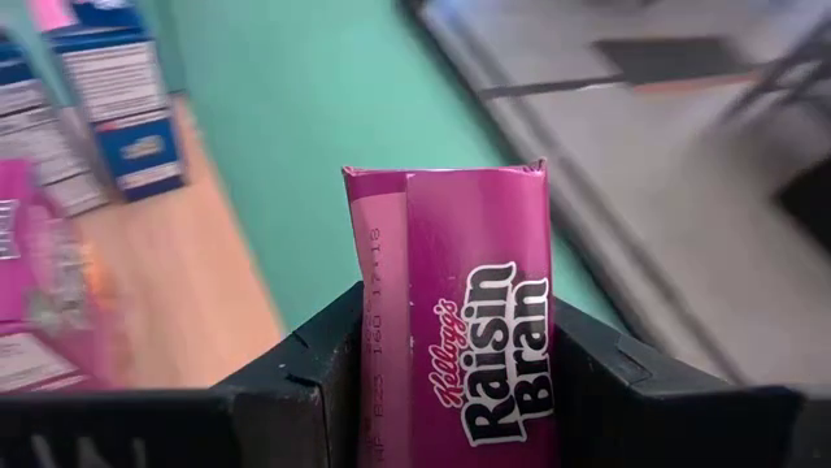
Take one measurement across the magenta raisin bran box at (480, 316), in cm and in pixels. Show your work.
Physical span ≈ 3.5 cm
Opposite edges: (362, 320), (550, 314)
Span in the image = √((550 - 362)² + (320 - 314)²) = 188 px
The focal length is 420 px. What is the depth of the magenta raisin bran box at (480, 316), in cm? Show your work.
Distance from the camera = focal length · physical span / span in the image = 420 · 3.5 / 188 = 7.8 cm
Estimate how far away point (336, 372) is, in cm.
6.8
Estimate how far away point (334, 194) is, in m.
0.363
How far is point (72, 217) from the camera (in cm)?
26.0
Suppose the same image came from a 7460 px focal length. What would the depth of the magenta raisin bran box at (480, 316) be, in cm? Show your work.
Distance from the camera = focal length · physical span / span in the image = 7460 · 3.5 / 188 = 138.9 cm
